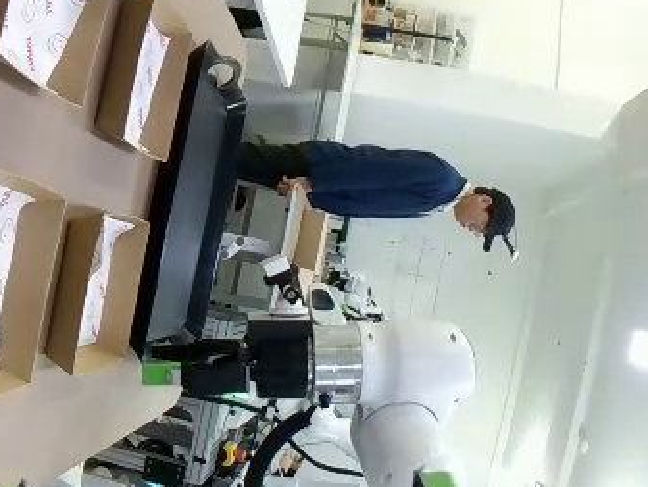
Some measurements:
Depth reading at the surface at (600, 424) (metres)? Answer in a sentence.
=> The z-distance from the camera to the surface at (600, 424) is 3.59 m.
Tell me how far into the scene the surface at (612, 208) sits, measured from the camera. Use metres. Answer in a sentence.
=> The distance between the lens and the surface at (612, 208) is 4.09 m.
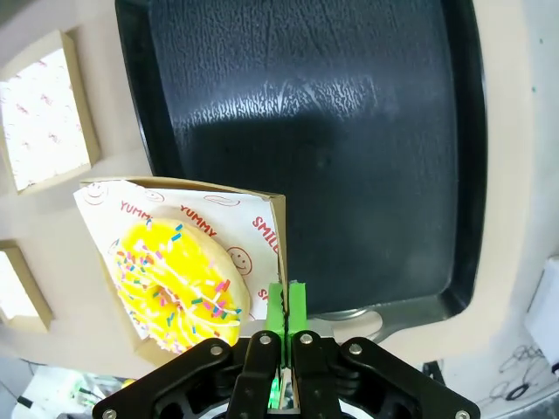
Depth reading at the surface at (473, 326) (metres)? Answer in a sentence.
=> The z-distance from the camera to the surface at (473, 326) is 0.34 m.
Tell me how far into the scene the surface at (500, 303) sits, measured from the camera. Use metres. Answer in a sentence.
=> The distance between the lens and the surface at (500, 303) is 0.33 m.
